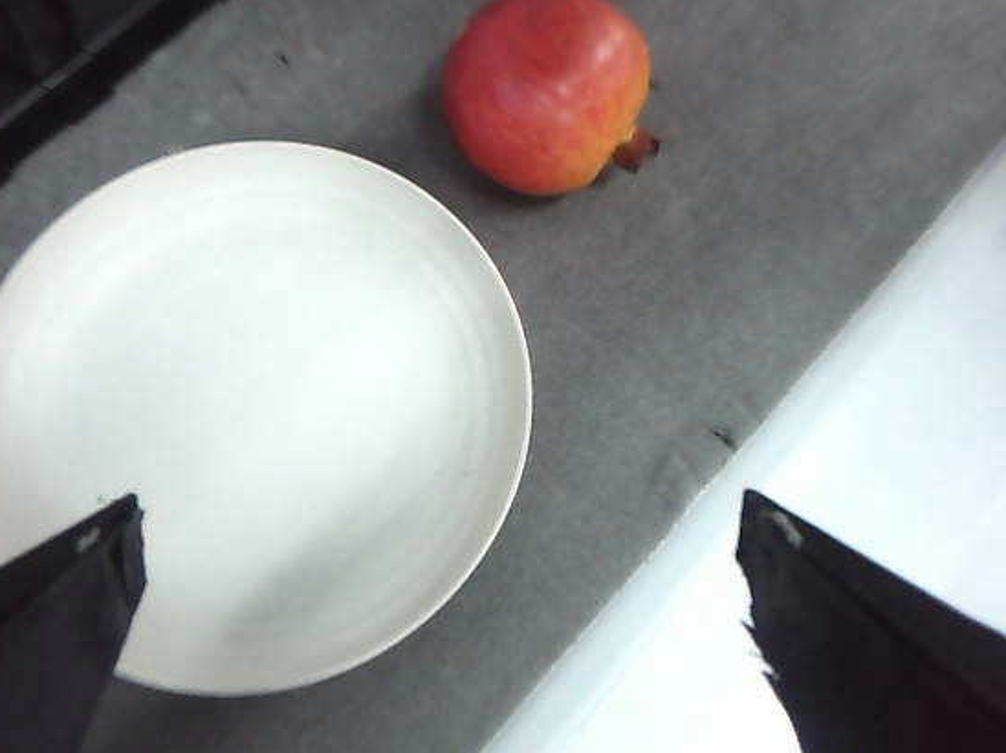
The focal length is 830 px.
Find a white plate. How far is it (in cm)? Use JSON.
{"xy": [259, 338], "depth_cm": 33.0}
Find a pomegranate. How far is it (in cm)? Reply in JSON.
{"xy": [548, 70], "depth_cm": 30.1}
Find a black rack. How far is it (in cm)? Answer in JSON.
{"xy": [6, 11], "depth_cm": 35.1}
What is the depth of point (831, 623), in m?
0.10
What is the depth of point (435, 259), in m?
0.33
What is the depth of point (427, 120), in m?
0.37
